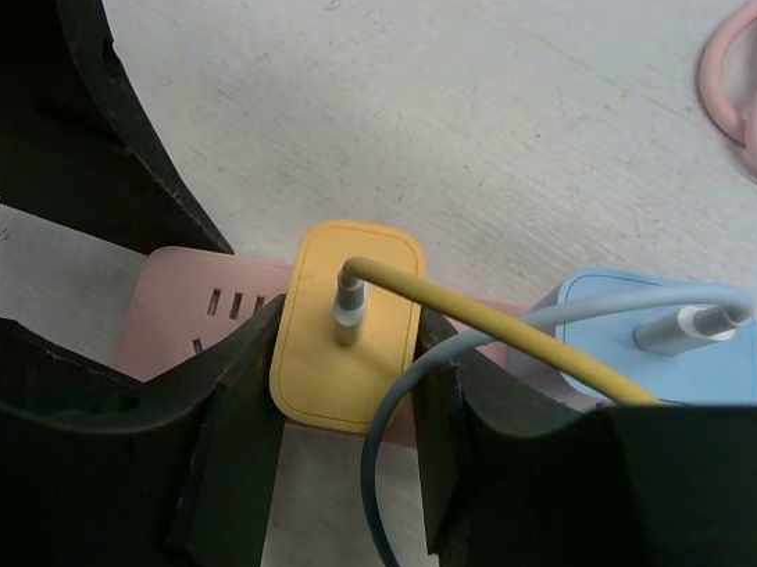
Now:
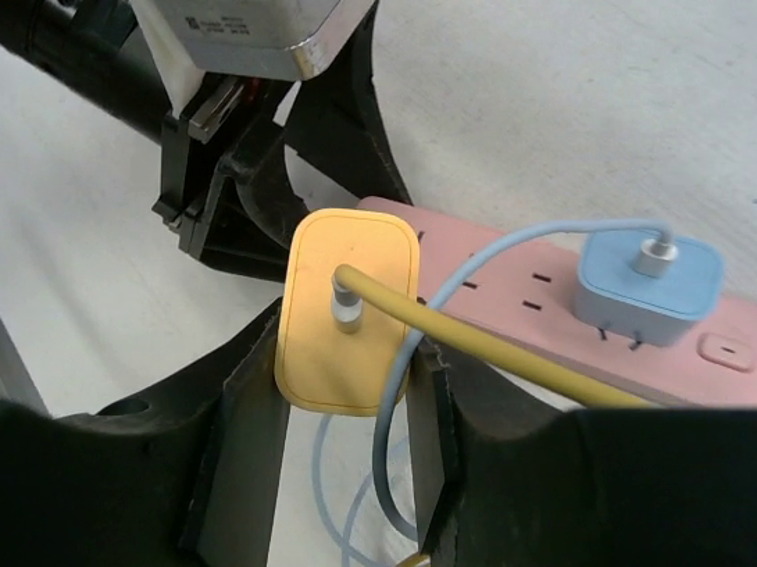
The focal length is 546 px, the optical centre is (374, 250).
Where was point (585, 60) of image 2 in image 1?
[523, 108]
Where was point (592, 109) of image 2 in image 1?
[549, 174]
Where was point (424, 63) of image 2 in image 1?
[298, 118]
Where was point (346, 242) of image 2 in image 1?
moved
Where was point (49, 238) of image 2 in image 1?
out of view
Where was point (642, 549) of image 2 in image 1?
on the gripper
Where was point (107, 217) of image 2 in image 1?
out of view
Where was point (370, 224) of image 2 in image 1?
moved
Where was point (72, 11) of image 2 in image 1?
out of view
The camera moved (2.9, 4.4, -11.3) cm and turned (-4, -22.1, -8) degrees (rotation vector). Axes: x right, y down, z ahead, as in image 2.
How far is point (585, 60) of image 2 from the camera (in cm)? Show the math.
Same point in image 1: (523, 108)
Lens distortion: small
Corrected for the turn = (523, 108) rotated by (4, 22.1, 8) degrees = (826, 74)
Disparity in x = 826 - 585 = 241 px
Pixels from centre = 826 - 374 = 452 px
Depth = (focal length * move right - pixels from centre * move ahead) / disparity = (546 * 2.9 - 452 * (-11.3)) / 241 = (1583.4 - (-5107.6)) / 241 = 6691 / 241 = 27.8 cm
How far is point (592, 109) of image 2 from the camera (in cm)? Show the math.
Same point in image 1: (549, 174)
Lens distortion: small
Corrected for the turn = (549, 174) rotated by (4, 22.1, 8) degrees = (850, 160)
Disparity in x = 850 - 592 = 258 px
Pixels from centre = 850 - 374 = 476 px
Depth = (focal length * move right - pixels from centre * move ahead) / disparity = (546 * 2.9 - 476 * (-11.3)) / 258 = (1583.4 - (-5378.8)) / 258 = 6962.2 / 258 = 27.0 cm
